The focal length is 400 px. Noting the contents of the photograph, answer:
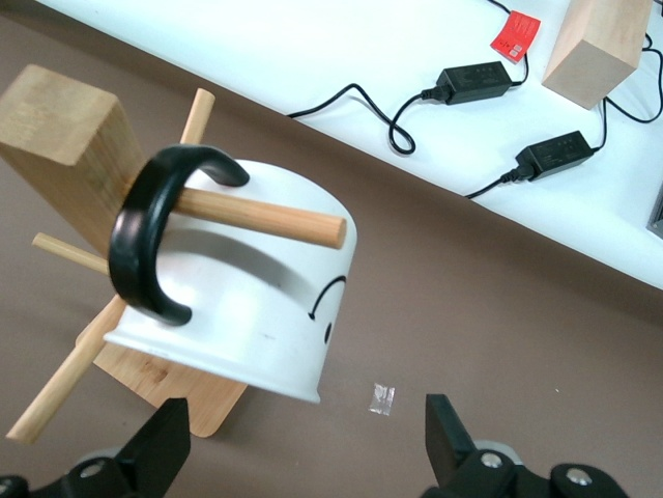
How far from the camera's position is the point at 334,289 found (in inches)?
6.85

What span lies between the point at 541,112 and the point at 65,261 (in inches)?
26.89

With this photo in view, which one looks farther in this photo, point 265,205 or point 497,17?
point 497,17

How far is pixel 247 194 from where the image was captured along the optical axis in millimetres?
158

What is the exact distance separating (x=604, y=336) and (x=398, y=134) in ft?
1.234

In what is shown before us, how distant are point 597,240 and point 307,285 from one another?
56.2 centimetres

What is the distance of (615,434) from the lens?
0.463 m

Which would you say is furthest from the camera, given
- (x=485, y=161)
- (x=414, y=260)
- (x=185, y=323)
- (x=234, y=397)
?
(x=485, y=161)

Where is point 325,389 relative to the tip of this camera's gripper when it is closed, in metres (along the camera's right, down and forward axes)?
(0.001, 0.079, 0.253)

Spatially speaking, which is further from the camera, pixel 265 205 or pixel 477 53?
pixel 477 53

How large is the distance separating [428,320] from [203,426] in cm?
26.4

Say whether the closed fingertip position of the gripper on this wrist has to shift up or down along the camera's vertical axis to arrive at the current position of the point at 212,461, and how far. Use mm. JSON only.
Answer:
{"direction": "down", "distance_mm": 133}

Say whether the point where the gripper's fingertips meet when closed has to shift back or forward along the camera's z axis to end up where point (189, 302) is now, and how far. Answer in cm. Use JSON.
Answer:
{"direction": "back", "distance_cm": 2.2}

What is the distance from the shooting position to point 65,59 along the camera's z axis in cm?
49.3

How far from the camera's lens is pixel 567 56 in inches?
23.58

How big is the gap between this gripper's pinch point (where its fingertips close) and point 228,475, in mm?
269

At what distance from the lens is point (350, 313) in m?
0.451

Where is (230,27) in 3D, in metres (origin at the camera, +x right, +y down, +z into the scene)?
(-0.148, -0.320, 0.565)

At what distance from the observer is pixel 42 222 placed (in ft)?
1.379

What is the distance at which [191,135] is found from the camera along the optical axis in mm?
215

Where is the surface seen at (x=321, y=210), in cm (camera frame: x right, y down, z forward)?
(-0.5, -1.8, 16.7)

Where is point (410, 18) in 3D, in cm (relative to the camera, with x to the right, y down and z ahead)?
(12.3, -37.9, 64.3)

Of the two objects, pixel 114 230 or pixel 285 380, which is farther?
pixel 285 380

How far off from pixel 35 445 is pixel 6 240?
0.204 m

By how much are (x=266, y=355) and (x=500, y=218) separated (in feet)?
1.542

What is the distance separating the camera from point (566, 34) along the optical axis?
2.124ft

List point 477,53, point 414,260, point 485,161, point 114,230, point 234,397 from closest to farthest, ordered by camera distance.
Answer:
point 114,230 → point 234,397 → point 414,260 → point 485,161 → point 477,53
